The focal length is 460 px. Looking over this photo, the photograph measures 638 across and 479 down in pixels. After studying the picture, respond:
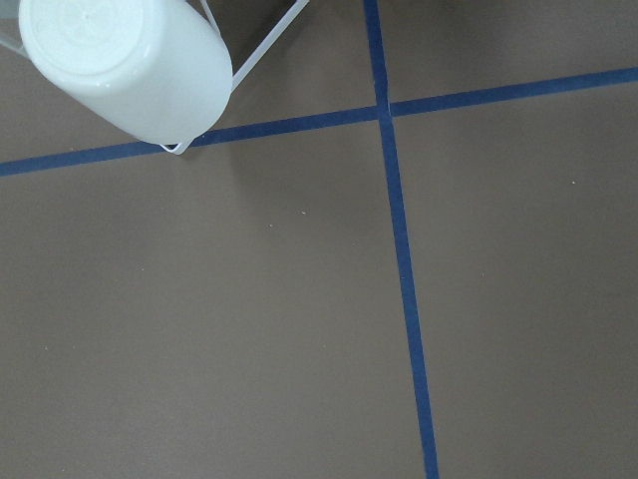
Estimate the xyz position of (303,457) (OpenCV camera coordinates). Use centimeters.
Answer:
(-1.2, 16.0, 34.5)

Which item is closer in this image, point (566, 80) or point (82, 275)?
point (566, 80)

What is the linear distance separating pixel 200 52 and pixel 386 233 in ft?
0.58

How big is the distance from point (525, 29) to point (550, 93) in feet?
0.16

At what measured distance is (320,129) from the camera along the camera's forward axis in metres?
0.33

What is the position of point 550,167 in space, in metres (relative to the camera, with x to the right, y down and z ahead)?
(0.163, -0.053, 0.326)

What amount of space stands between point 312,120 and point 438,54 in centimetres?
9.9

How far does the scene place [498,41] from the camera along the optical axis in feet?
1.06

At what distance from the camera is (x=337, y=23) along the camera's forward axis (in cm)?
32.6

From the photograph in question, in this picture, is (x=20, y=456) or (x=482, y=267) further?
(x=20, y=456)

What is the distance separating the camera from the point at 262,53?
327 mm

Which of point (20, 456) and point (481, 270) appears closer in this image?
point (481, 270)

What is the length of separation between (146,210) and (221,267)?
0.07 metres

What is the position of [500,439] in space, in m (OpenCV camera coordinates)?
(0.133, 0.144, 0.339)

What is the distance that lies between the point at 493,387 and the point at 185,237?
250mm

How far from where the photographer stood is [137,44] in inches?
6.91

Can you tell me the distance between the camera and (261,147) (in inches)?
13.13

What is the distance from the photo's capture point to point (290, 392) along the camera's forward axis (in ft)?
1.12

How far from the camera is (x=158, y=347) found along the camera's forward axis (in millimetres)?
345

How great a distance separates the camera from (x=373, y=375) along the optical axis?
340 mm

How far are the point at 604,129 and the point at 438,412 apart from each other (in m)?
0.23
